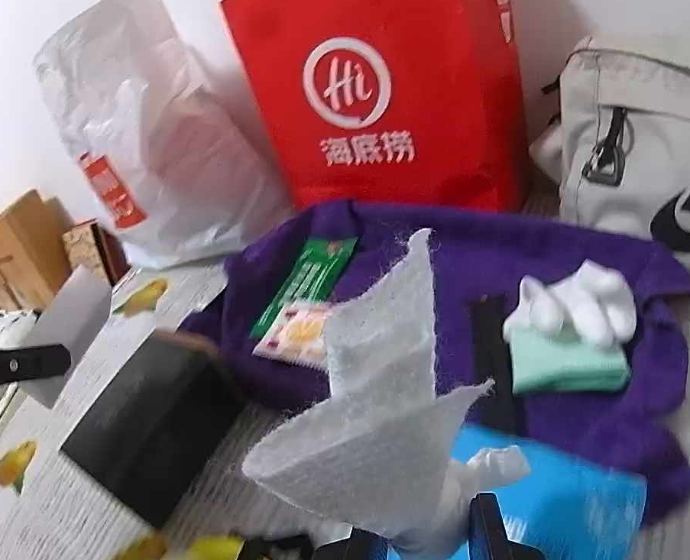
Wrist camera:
Looking at this photo, what's the depth of the spot at pixel x=228, y=418, in inches? No need to be exact.
Answer:
12 inches
Let me know the depth of the spot at pixel x=134, y=417. Use inches. No need to be exact.
Answer:
10 inches
Is the camera more than 4 inches away from the spot at pixel x=82, y=277?
Answer:
Yes
Range to the spot at pixel x=546, y=403, in inches? No need to be exact.
Answer:
10 inches
Tell me the distance between the camera and the spot at pixel x=477, y=40. Use inches. No need to be exact.
Answer:
13 inches
Please determine how far apart the spot at pixel x=546, y=403 and the spot at pixel x=134, y=417 are. Use inches. No need to be exact.
Answer:
10 inches
the spot at pixel x=173, y=365 or the spot at pixel x=207, y=14 nearer to camera
Answer:
The spot at pixel x=173, y=365
Distance, the spot at pixel x=228, y=418 to the spot at pixel x=207, y=14, in inches? No need to be exact.
Answer:
20 inches
